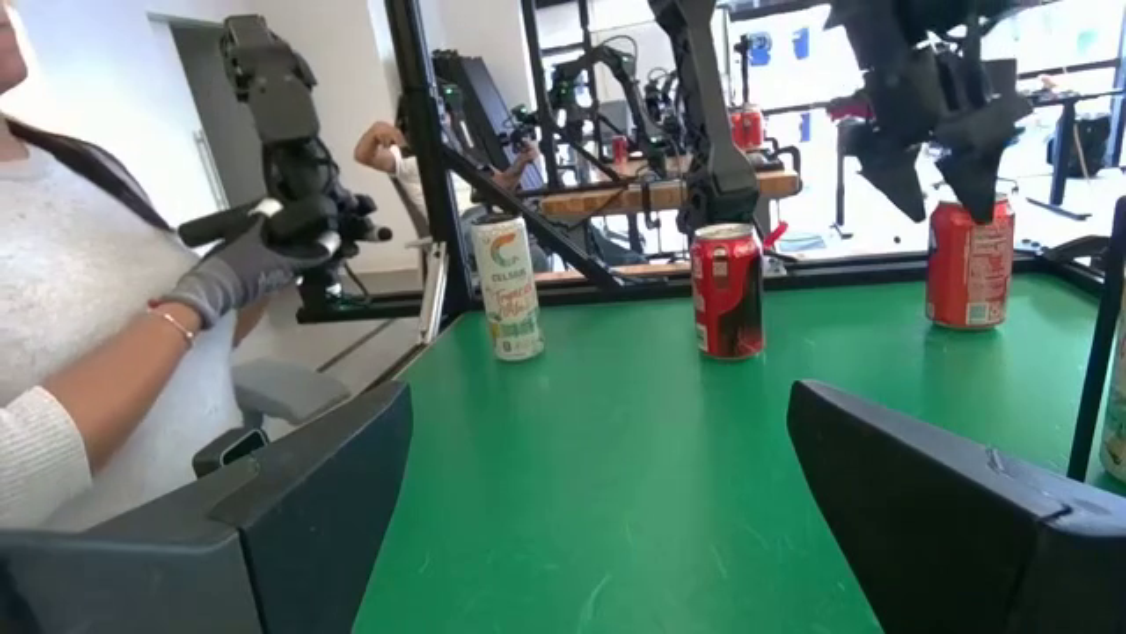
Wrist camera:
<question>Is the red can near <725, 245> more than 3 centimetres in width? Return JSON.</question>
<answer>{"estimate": true}</answer>
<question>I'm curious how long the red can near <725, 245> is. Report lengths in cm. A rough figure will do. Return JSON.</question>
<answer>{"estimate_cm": 13}</answer>
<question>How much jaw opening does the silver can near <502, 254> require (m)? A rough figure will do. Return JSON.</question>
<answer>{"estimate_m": 0.06}</answer>
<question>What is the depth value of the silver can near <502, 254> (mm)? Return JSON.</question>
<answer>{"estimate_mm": 588}</answer>
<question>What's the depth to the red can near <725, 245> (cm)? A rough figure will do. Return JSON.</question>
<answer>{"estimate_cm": 52}</answer>
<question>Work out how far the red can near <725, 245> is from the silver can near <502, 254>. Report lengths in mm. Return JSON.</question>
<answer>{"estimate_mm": 221}</answer>
